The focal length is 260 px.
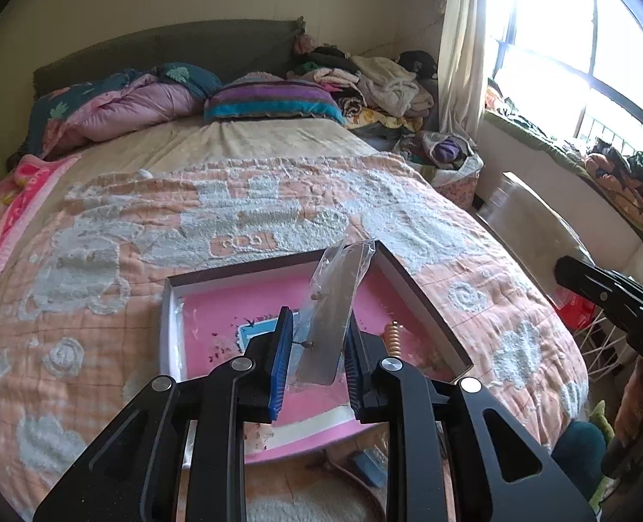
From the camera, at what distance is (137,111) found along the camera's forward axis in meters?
0.78

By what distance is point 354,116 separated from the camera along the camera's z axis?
1410 mm

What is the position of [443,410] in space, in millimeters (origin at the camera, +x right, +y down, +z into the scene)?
(39, 48, 67)

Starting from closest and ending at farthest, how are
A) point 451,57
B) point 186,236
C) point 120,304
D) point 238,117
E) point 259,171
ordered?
1. point 120,304
2. point 186,236
3. point 259,171
4. point 238,117
5. point 451,57

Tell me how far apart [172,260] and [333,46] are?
197.6 centimetres

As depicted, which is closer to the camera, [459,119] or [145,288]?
[145,288]

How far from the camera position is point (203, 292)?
31.4 cm

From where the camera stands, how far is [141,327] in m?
0.26

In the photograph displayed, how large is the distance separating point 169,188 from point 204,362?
41.1 centimetres

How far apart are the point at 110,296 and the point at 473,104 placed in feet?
6.52

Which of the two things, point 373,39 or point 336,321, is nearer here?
point 336,321

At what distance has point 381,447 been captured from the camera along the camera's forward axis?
0.21 metres

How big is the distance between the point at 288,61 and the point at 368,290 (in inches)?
74.67

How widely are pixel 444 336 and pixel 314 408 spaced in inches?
6.61

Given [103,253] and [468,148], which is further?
[468,148]

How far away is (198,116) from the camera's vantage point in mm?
982

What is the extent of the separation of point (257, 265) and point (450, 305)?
28.0cm

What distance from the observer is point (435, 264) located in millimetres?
418

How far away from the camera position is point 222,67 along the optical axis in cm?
133.9

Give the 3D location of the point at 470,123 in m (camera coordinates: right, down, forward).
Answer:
(1.023, -0.920, 1.398)

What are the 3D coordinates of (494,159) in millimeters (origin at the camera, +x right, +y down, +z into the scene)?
(1155, -659, 1373)

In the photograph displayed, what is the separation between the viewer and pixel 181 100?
2.882 feet

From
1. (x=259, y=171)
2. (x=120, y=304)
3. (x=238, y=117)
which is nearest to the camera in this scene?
(x=120, y=304)
